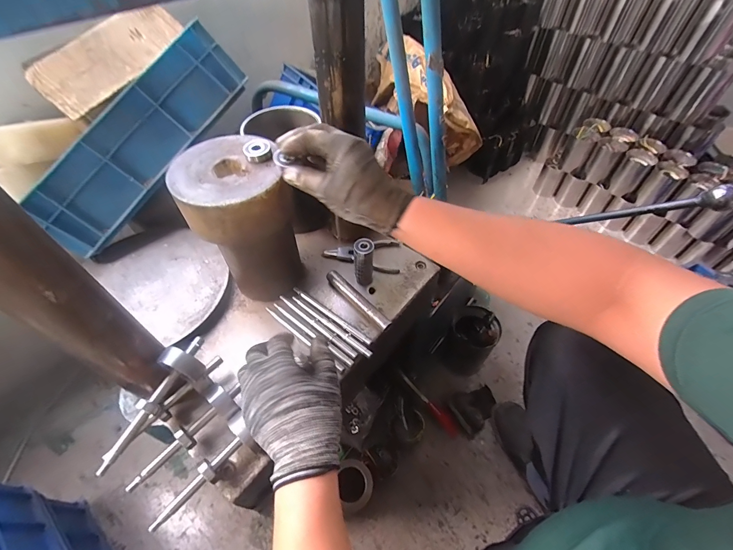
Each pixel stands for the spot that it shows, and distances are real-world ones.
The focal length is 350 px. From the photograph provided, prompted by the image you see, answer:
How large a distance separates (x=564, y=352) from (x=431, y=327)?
0.53 metres

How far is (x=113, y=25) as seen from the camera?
0.57 m

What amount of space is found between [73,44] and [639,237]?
1.61 m

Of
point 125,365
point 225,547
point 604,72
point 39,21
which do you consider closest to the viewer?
point 39,21

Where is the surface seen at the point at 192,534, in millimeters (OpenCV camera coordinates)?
(-370, 550, 738)

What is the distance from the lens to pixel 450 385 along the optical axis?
36.96 inches

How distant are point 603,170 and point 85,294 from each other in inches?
57.93

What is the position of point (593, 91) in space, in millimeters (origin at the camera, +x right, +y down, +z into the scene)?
(847, -684, 1297)

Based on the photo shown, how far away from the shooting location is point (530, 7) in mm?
1245

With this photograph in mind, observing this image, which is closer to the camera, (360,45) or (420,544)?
(360,45)

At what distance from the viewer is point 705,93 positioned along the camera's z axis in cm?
116.4

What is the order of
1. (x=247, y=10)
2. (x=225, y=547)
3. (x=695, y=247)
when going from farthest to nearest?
1. (x=695, y=247)
2. (x=247, y=10)
3. (x=225, y=547)

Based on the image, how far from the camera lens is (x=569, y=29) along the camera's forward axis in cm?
130.6

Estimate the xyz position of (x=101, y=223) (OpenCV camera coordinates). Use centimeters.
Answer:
(-44.5, -8.6, 58.5)

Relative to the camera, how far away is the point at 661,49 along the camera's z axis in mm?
1105

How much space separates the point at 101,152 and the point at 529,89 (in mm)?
1530

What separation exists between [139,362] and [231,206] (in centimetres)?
21.7

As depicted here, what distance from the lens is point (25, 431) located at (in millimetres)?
877

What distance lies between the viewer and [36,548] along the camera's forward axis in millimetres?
576

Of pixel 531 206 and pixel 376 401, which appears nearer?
pixel 376 401

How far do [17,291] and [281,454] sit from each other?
10.42 inches

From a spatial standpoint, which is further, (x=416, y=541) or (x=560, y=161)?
(x=560, y=161)

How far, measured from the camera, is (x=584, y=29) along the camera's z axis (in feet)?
4.15
